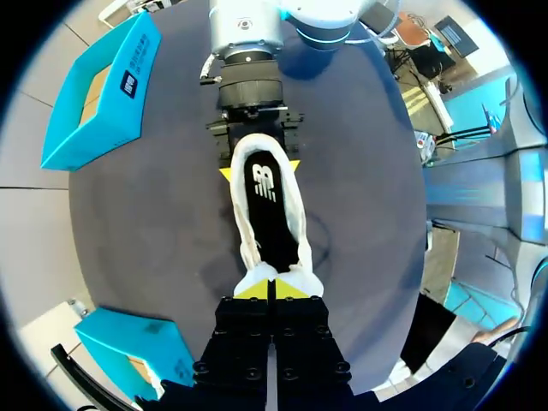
Q: Range to the insole near (x=267, y=215)?
A: Approximately 28 cm.
Q: Along the viewing direction, how far away is point (x=151, y=149)?
A: Approximately 29 cm.
Q: What distance separates point (x=309, y=98) from the camera?
A: Approximately 31 cm.
Q: How far back from the lens is point (x=270, y=200)?
A: Approximately 27 cm.
Q: How far away does point (x=357, y=157) sit from the point where this was shot?
A: Approximately 32 cm.
Q: Where along the depth axis is point (x=169, y=231), counting from the camera?
A: Approximately 30 cm.
